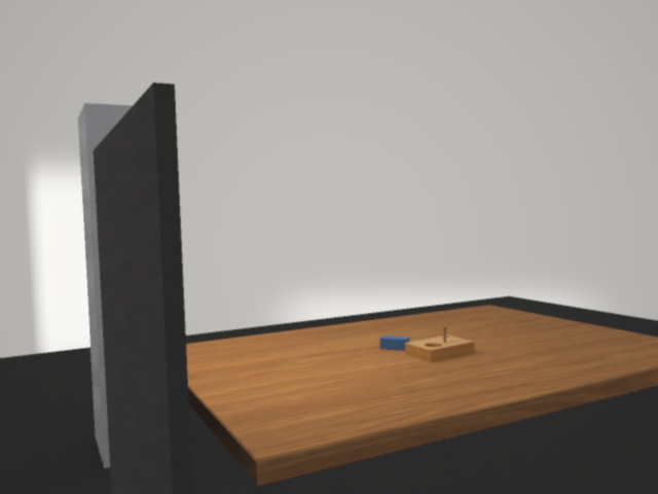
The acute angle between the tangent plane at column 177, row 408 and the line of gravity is 0°.
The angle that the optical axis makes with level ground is 4°.
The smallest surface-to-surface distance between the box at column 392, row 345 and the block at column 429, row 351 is 0.7in.
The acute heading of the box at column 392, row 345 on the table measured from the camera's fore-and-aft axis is 67°.
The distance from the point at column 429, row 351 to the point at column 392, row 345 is 4.3in.
